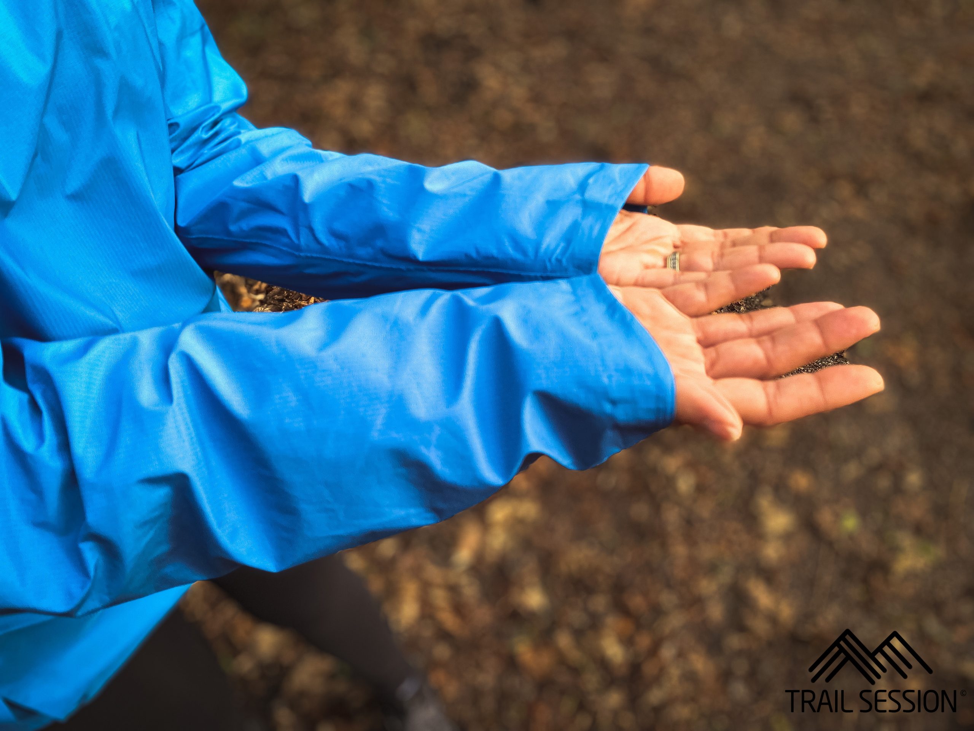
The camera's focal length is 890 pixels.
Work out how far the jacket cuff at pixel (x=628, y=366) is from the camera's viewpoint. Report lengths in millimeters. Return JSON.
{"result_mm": 458}

